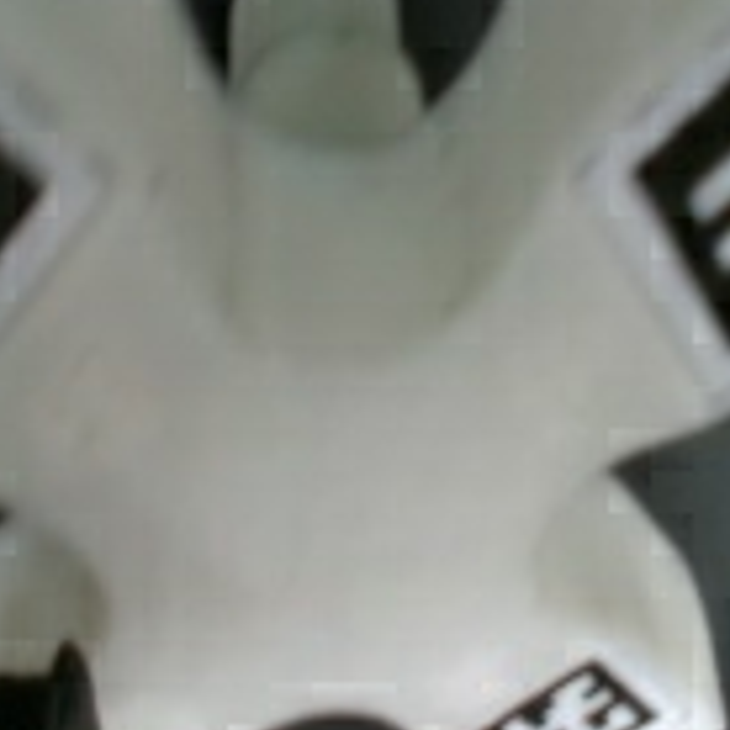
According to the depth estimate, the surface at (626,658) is 4.4 inches from the camera.
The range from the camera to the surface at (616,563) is 4.6 inches.
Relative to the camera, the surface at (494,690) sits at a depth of 4.6 inches.
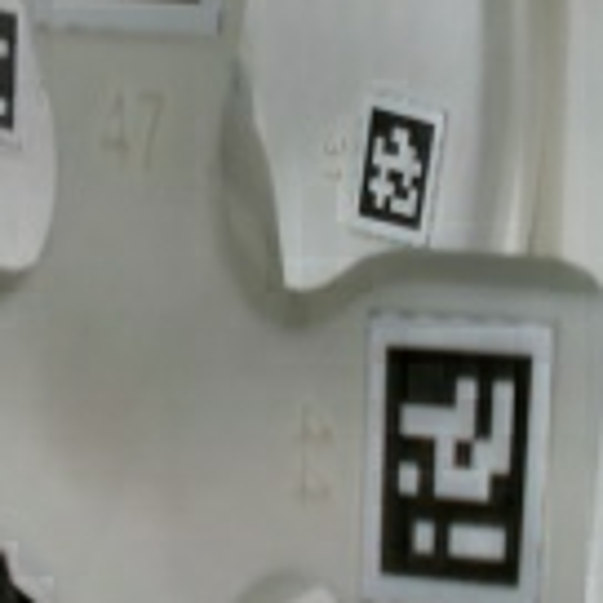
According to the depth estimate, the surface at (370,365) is 4.0 inches from the camera.
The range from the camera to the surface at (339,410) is 4.0 inches.
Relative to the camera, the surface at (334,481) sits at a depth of 4.1 inches.
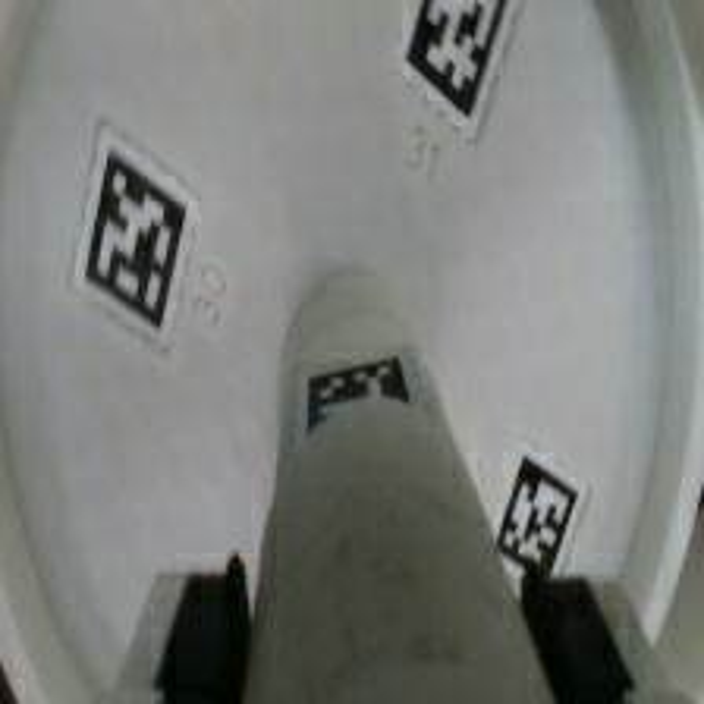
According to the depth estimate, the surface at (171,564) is 5.8 inches from the camera.
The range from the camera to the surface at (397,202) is 5.3 inches.
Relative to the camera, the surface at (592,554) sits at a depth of 6.3 inches.
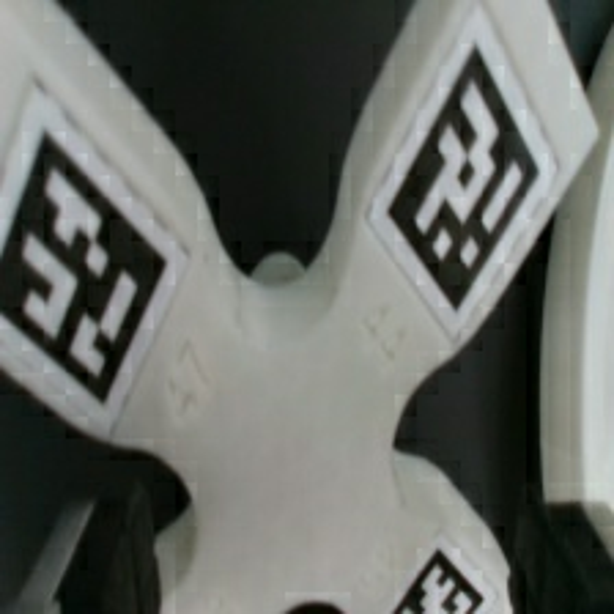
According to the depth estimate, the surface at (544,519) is 2.9 inches from the camera.
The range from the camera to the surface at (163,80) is 5.0 inches.
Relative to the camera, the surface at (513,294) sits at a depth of 5.4 inches.
